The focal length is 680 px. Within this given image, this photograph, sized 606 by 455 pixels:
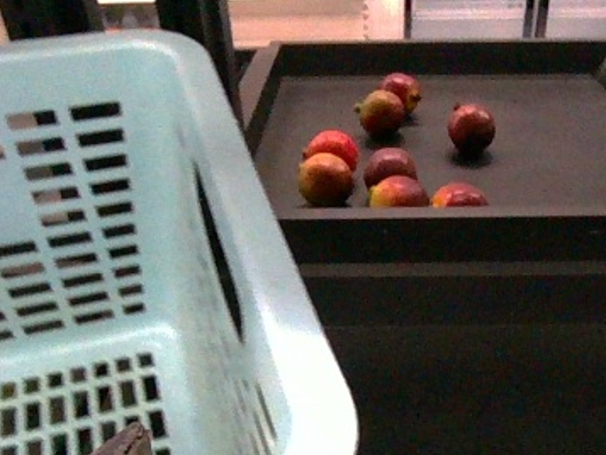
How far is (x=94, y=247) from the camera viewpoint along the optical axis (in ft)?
1.324

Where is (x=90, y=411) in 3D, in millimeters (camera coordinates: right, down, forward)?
(-127, 111, 410)

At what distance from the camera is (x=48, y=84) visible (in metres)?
0.350

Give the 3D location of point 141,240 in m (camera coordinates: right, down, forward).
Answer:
(-0.094, 0.009, 0.411)

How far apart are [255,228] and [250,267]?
2.1cm

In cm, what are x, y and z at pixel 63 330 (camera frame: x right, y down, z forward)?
(-15.0, 6.6, 43.7)

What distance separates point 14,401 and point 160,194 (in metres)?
0.160

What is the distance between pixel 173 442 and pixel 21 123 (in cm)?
19.0

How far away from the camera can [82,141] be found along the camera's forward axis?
0.375 metres

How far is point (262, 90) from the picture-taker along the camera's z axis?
1.223m

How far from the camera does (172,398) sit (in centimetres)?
41.2

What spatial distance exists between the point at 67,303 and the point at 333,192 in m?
0.559

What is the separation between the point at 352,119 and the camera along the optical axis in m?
1.198

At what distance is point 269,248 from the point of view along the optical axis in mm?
242

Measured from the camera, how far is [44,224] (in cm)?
39.1

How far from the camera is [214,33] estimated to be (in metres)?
0.699
